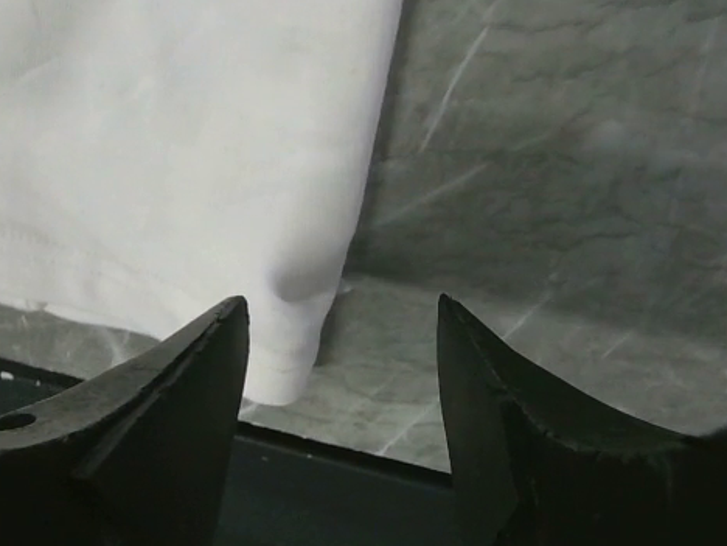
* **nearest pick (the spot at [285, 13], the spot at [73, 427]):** the spot at [73, 427]
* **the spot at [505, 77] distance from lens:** 13 centimetres
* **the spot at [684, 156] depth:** 13 centimetres
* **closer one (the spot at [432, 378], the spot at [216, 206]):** the spot at [216, 206]
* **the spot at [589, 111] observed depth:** 13 centimetres
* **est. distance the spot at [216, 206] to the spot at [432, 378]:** 8 centimetres
